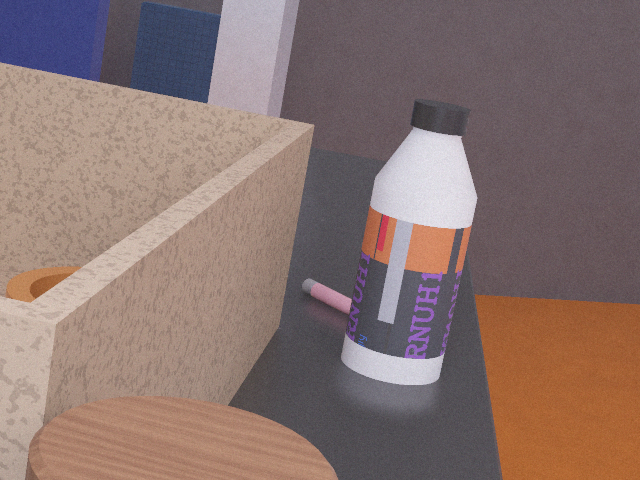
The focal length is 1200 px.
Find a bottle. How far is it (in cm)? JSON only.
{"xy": [413, 252], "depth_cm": 62.2}
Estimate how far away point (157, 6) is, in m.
2.683
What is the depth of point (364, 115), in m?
3.135
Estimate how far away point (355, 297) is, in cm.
64.8
